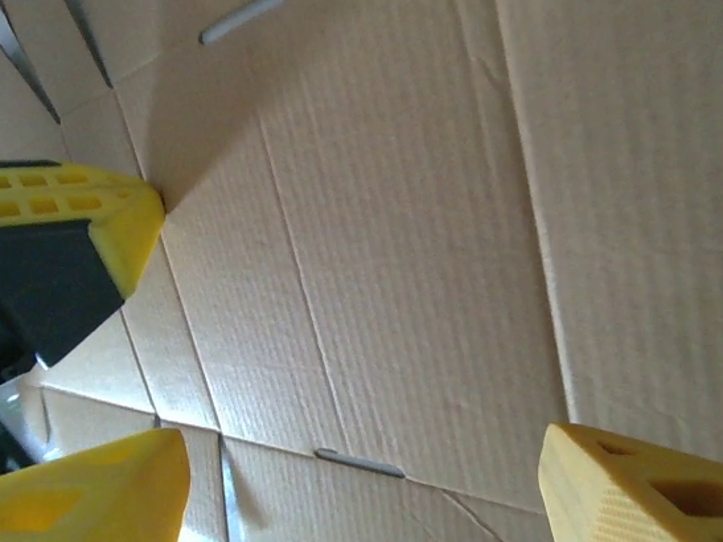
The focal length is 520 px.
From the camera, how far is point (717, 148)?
0.092 meters

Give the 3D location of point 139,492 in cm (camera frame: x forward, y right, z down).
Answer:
(7.6, -3.2, 3.2)

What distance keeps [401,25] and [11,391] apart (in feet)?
1.475

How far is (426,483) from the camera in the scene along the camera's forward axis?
0.164 metres

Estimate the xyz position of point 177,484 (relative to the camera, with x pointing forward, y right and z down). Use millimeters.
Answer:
(90, -32, 37)

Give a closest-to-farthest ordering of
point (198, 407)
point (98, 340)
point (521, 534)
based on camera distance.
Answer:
point (521, 534)
point (198, 407)
point (98, 340)

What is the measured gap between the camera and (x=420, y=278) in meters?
0.140

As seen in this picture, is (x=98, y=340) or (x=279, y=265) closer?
(x=279, y=265)

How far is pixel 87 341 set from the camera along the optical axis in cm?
29.2

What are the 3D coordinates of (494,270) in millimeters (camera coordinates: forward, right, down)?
(126, 32, 0)

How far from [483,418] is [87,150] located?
198 mm

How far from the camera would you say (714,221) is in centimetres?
9.6

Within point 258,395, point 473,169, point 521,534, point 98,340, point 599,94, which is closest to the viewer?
point 599,94

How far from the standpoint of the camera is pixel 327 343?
0.560 ft

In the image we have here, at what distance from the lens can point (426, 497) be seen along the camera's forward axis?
166 millimetres

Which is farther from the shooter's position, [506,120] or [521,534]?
[521,534]

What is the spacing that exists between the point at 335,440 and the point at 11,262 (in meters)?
0.119

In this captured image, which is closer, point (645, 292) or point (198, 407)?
point (645, 292)

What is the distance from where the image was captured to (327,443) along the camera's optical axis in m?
0.188

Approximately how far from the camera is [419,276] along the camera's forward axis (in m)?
0.140

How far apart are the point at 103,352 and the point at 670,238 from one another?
10.90 inches

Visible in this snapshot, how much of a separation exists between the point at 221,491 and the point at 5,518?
7.76 inches

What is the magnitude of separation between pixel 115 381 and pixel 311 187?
0.654ft
